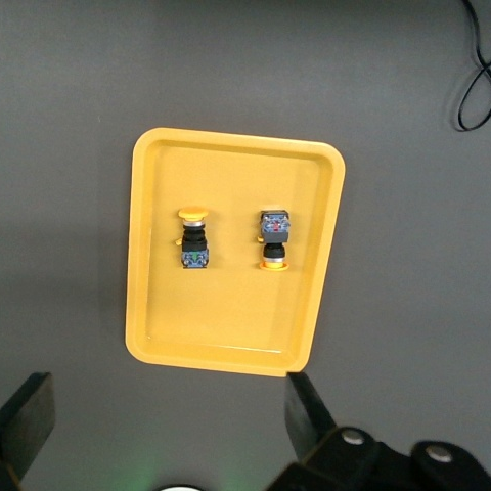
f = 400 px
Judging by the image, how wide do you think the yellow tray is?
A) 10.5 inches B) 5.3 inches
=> A
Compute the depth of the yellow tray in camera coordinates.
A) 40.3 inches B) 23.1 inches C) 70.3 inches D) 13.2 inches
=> B
